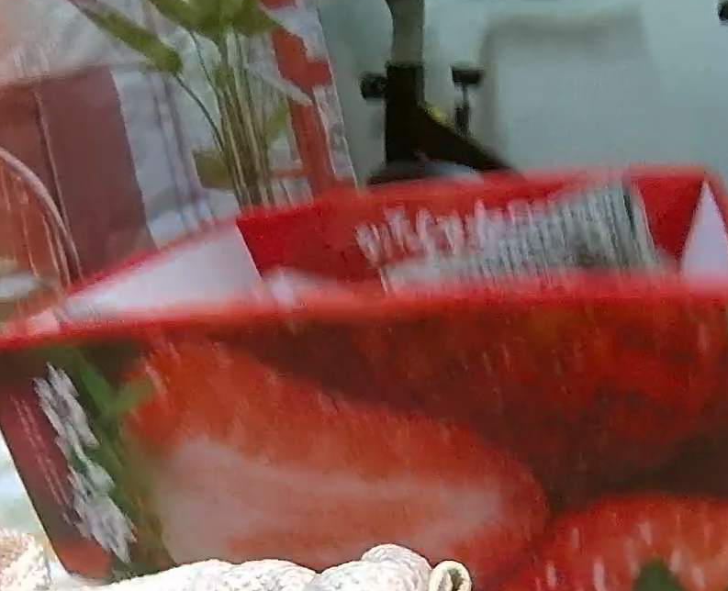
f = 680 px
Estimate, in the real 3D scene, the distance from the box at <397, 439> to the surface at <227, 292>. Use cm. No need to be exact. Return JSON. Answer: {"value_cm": 27}
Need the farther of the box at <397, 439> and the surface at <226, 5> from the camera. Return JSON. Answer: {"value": "surface at <226, 5>"}
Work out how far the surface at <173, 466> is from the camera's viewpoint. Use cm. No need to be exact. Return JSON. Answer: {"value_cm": 24}
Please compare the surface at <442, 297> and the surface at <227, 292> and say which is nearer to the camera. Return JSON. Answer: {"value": "surface at <442, 297>"}
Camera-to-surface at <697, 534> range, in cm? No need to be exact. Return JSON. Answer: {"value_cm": 16}
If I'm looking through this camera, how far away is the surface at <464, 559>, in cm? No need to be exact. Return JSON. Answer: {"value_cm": 19}
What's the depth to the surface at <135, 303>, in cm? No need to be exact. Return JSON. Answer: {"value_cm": 37}
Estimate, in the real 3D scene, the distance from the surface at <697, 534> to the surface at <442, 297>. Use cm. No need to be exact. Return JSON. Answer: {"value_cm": 9}
